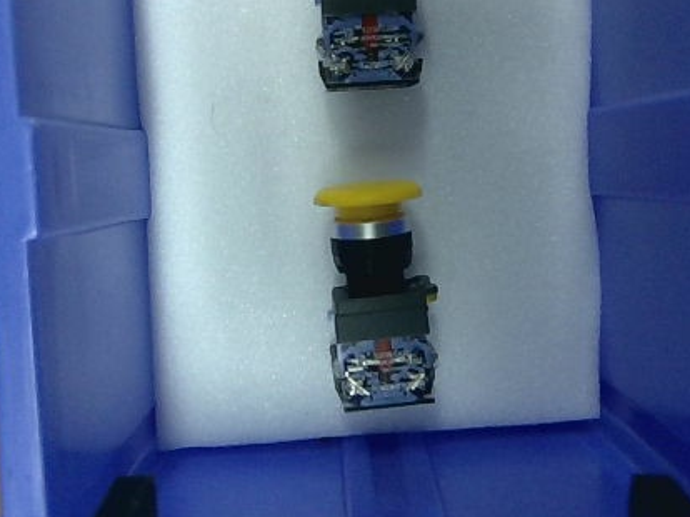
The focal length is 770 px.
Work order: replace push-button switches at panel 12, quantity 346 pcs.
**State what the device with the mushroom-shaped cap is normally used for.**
Operating a machine or circuit by hand

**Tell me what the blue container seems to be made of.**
It seems to be made of plastic.

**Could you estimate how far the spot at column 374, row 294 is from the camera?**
Estimated at 271 mm.

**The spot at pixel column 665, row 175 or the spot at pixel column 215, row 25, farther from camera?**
It would be the spot at pixel column 215, row 25.

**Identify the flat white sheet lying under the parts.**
It looks like a foam liner sheet.

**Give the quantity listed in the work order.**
346 pcs

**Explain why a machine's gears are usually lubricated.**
Lubrication reduces friction and wear between the gear teeth and helps carry away heat.

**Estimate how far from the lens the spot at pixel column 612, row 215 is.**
Around 282 mm.

